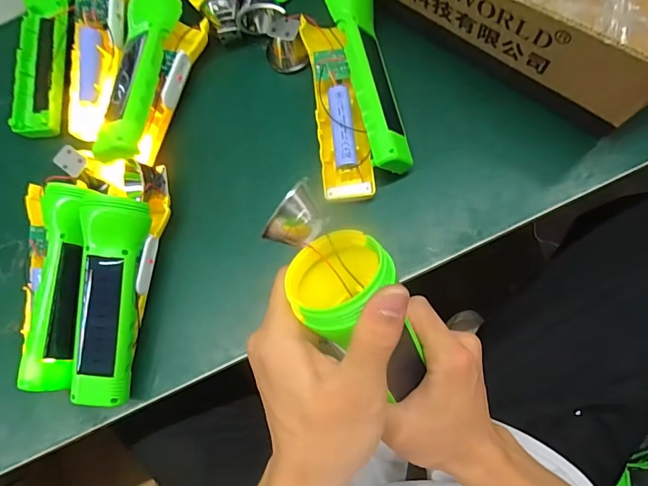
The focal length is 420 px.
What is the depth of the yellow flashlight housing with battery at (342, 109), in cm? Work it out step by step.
Edge pixels: (325, 28), (351, 201)
Actual span: about 14.7 cm
Span in pixels = sqrt((351 - 325)^2 + (201 - 28)^2) = 175 px
Distance = focal length * actual span / span in pixels = 420 * 14.7 / 175 = 35.3 cm
